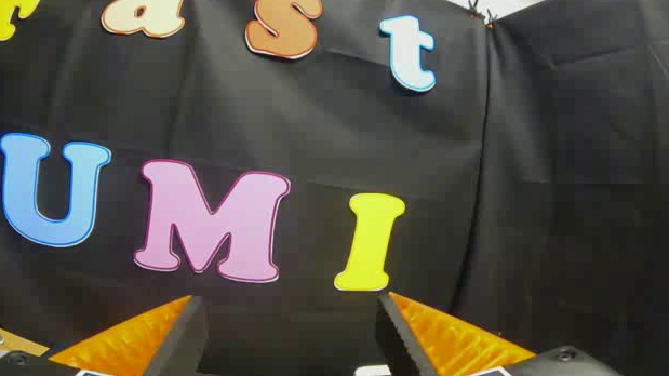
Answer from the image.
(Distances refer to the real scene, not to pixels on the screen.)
Distance (the spot at pixel [503, 300], the spot at pixel [210, 108]) ... 1047 mm
the spot at pixel [519, 232] or the spot at pixel [54, 243] in front ... the spot at pixel [54, 243]
viewer distance to the spot at pixel [232, 105] ... 822 mm
camera depth of the spot at pixel [503, 300] ... 954 mm
the spot at pixel [57, 17] distance to camera ... 665 mm
real distance the spot at pixel [519, 232] to the spot at pixel [57, 17] ... 1550 mm
